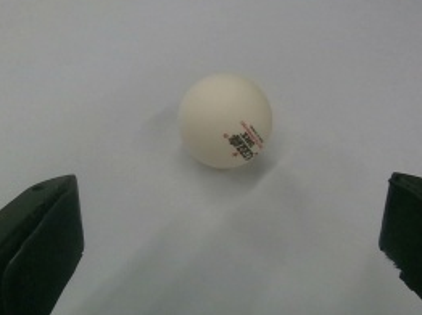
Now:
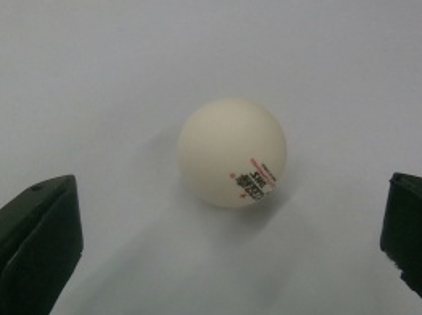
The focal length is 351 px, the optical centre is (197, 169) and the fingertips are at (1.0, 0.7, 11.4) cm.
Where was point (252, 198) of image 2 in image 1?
[242, 157]
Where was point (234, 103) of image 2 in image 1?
[226, 77]
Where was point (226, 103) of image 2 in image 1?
[219, 77]
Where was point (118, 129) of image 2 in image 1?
[122, 110]
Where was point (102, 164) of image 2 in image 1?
[108, 141]
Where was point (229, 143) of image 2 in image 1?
[222, 108]
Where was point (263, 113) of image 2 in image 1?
[251, 85]
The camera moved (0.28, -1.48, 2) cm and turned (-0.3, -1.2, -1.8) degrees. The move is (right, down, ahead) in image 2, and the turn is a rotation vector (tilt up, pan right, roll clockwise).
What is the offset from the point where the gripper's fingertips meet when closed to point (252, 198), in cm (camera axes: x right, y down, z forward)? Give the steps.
In image 1: (242, 157)
Lens distortion: small
With the camera's turn undone = (242, 157) rotated by (0.3, 1.2, 1.8) degrees = (250, 157)
Disparity in y = 157 − 198 = -41 px
Pixels from centre = 157 − 169 = -12 px
Depth = (focal length × move down − pixels from centre × move ahead) ÷ disparity = (351 × (-1.48) − (-12) × 2) ÷ (-41) = (-519.48 − (-24)) ÷ (-41) = -495.48 ÷ (-41) = 12.1 cm
Right of the camera = (x − centre x) × depth ÷ focal length = (252 − 197) × 12.1 ÷ 351 = 1.9 cm
Down from the camera = (y − centre y) × depth ÷ focal length = (198 − 169) × 12.1 ÷ 351 = 1.0 cm
From the fingertips = (right, down, depth) − fingertips = (1.9, 1.0, 12.1) − (1.0, 0.7, 11.4) = (0.9, 0.3, 0.7) cm
Would the fingertips close on that exact spot? maybe
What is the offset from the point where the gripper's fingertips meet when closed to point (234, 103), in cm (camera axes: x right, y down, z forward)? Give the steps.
In image 1: (226, 77)
Lens distortion: small
With the camera's turn undone = (226, 77) rotated by (0.3, 1.2, 1.8) degrees = (236, 76)
Disparity in y = 76 − 103 = -27 px
Pixels from centre = 76 − 169 = -93 px
Depth = (focal length × move down − pixels from centre × move ahead) ÷ disparity = (351 × (-1.48) − (-93) × 2) ÷ (-27) = (-519.48 − (-186)) ÷ (-27) = -333.48 ÷ (-27) = 12.4 cm
Right of the camera = (x − centre x) × depth ÷ focal length = (234 − 197) × 12.4 ÷ 351 = 1.3 cm
Down from the camera = (y − centre y) × depth ÷ focal length = (103 − 169) × 12.4 ÷ 351 = -2.3 cm
From the fingertips = (right, down, depth) − fingertips = (1.3, -2.3, 12.4) − (1.0, 0.7, 11.4) = (0.3, -3.0, 1.0) cm
Would the fingertips close on that exact spot? no
